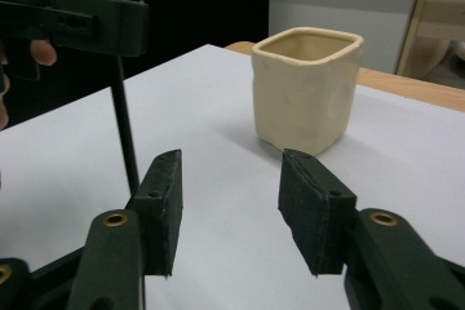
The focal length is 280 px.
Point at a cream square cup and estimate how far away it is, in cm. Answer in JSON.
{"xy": [299, 63], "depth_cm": 22.8}
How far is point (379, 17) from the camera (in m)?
1.22
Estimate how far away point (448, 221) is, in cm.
21.8
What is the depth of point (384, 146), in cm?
29.2
